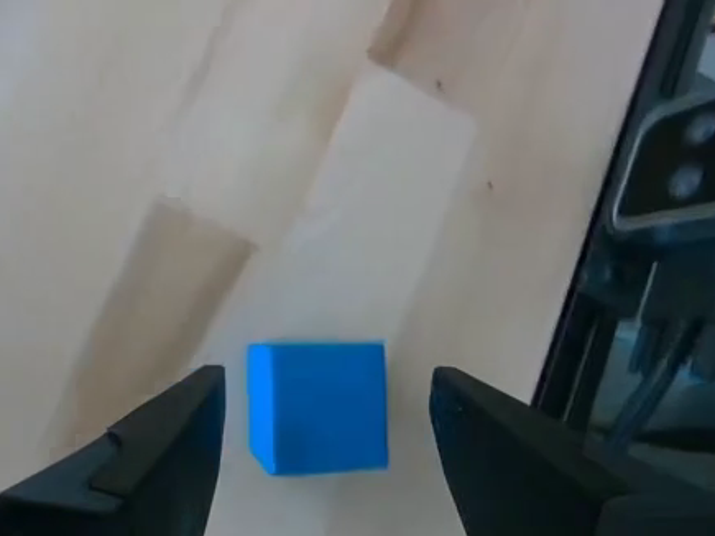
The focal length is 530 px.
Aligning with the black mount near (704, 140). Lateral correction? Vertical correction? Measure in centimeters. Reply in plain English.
10.3 cm to the right and 4.7 cm up in the end effector's frame.

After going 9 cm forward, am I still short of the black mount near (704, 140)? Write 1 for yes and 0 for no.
0

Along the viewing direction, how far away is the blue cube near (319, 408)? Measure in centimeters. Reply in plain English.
Approximately 12.0 cm.

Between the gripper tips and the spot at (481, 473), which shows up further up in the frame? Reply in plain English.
In the frame, the gripper tips appear further up.

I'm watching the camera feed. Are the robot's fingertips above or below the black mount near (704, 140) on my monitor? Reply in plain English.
The robot's fingertips appear below the black mount near (704, 140) in the 2D image.

